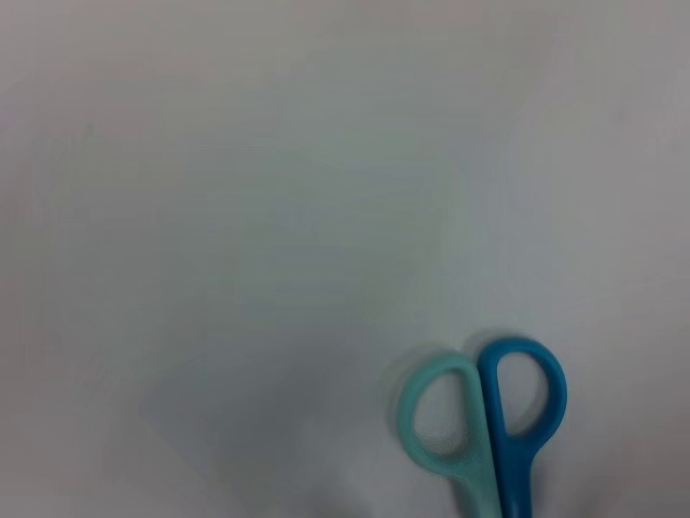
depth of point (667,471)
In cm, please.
That's 21.1cm.

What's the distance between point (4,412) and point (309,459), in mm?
~80mm

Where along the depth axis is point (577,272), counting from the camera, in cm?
The depth is 19.7cm.

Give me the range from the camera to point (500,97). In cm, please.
It's 18.7cm away.

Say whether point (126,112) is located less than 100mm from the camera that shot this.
No

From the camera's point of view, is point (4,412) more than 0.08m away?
Yes

